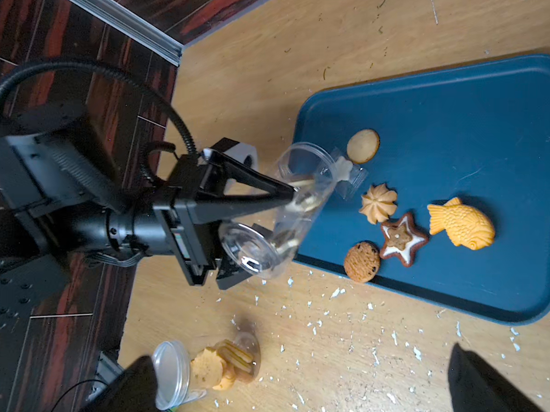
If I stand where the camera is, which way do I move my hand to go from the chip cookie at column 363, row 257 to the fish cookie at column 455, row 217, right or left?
right
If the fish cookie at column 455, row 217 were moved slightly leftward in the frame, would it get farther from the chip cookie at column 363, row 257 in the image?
no
